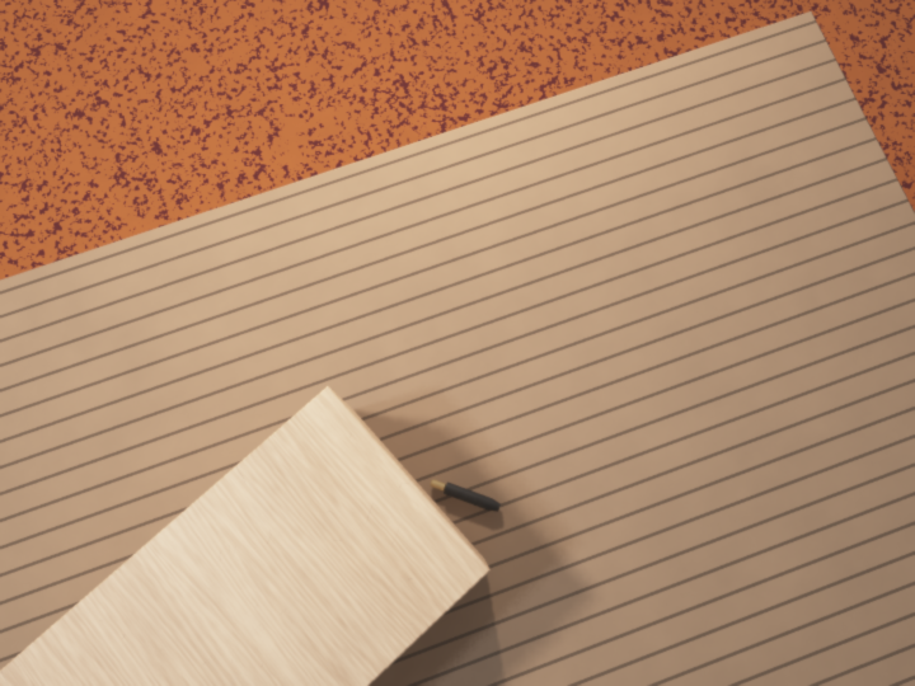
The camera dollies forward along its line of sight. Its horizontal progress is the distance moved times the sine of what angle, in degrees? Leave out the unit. 12
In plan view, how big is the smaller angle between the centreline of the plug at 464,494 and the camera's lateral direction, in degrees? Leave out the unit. 20
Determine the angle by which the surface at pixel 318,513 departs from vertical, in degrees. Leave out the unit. 90
